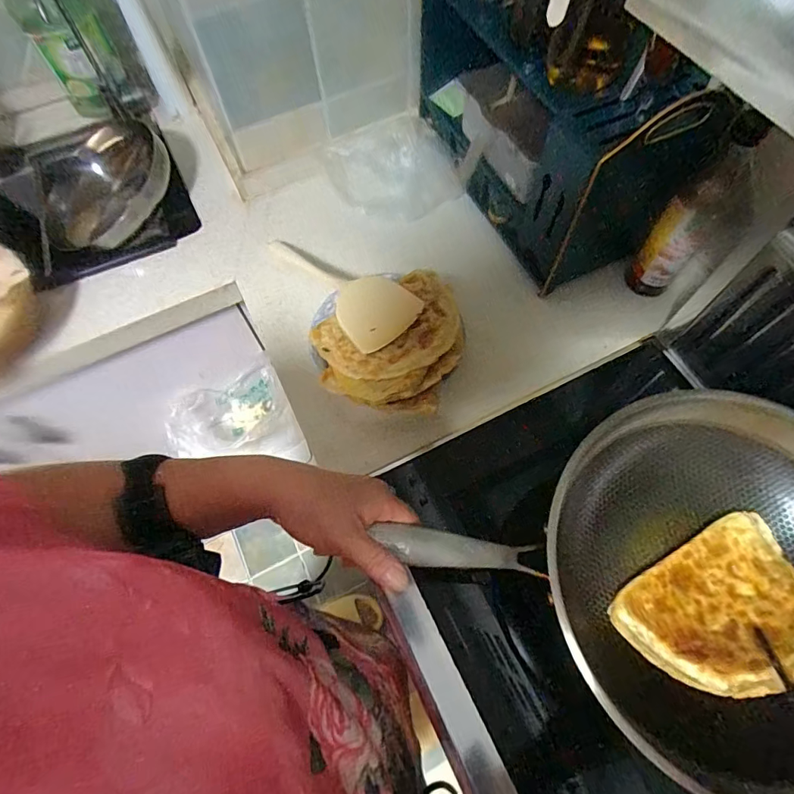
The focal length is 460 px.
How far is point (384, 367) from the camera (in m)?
0.55
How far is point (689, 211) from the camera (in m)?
0.55
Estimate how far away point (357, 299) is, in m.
0.62
